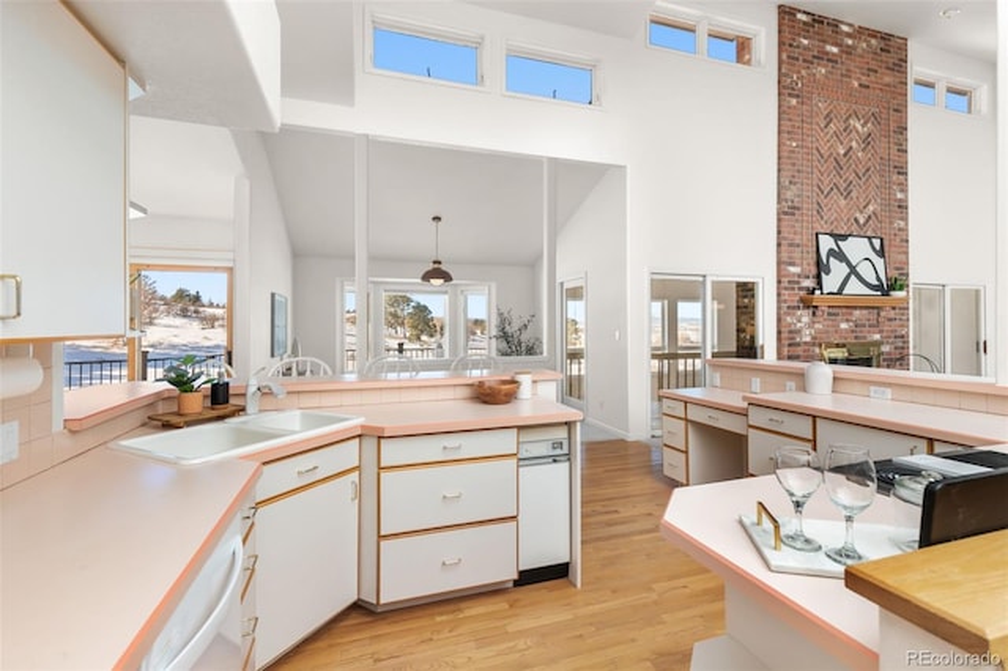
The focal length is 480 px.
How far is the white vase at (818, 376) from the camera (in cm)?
311.3
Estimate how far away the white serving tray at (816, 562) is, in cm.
98.9
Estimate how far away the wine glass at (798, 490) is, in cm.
103.6
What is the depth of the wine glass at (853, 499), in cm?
96.6
